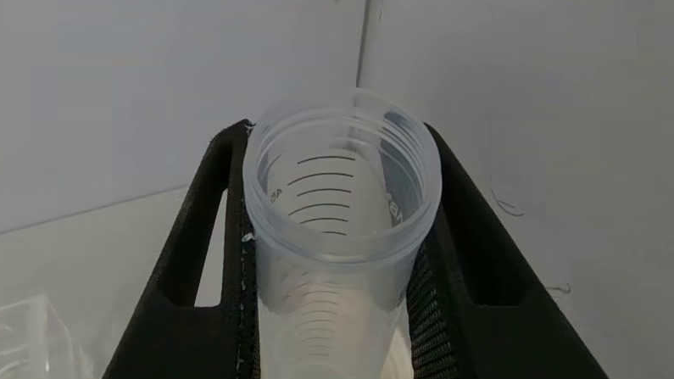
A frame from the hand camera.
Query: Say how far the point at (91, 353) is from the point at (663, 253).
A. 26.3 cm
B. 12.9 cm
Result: A
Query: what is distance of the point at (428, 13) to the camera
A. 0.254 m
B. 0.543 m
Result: A
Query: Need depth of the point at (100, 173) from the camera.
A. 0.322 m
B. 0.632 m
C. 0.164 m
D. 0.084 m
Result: A
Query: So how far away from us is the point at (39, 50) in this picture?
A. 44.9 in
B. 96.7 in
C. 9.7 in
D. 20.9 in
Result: C
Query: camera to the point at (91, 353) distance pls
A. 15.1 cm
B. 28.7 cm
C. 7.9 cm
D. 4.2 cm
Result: B
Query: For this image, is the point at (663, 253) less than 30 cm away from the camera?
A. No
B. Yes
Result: B
